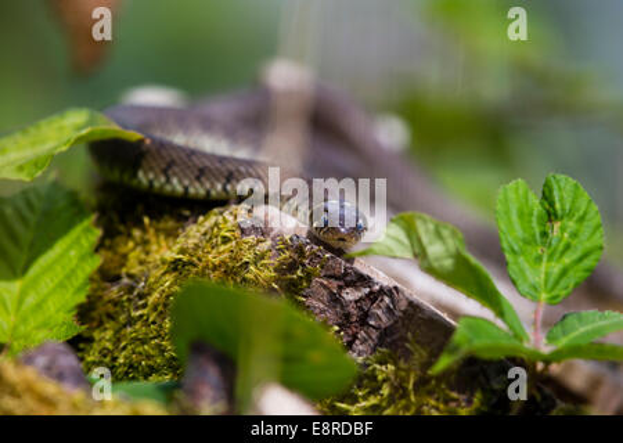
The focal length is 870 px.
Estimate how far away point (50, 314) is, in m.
0.282
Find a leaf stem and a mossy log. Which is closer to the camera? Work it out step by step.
Leaf stem: pixel (537, 326), depth ≈ 26.0 cm
Mossy log: pixel (285, 272), depth ≈ 29.2 cm
Depths: 26.0 < 29.2
Closer to the camera: leaf stem
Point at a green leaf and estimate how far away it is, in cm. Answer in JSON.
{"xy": [260, 339], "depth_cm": 22.8}
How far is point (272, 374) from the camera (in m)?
0.234
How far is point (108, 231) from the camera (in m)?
0.352
